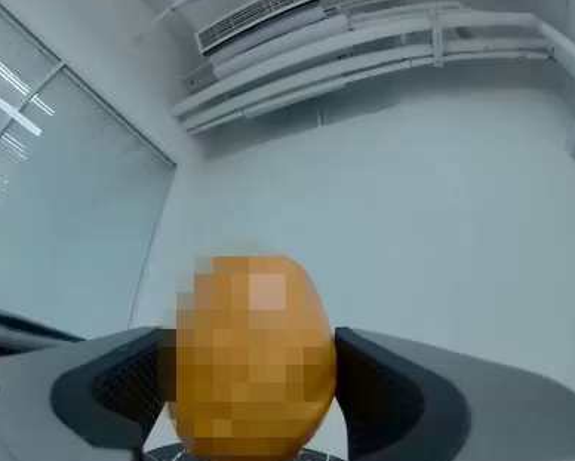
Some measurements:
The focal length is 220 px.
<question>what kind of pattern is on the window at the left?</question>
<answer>It has fine horizontal lines, like closed blinds.</answer>
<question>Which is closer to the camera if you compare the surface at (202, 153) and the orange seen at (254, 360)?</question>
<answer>The orange seen at (254, 360).</answer>
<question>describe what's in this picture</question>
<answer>A partly pixelated, rounded orange object sits between two dark-padded gripper fingers, with a tall pale wall, a window at left and white pipes near the ceiling behind it.</answer>
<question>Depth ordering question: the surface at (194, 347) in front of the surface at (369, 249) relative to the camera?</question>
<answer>Yep.</answer>
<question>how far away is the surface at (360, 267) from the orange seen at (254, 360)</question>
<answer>43.1 inches.</answer>
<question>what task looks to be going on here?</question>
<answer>gripping a rounded orange object</answer>
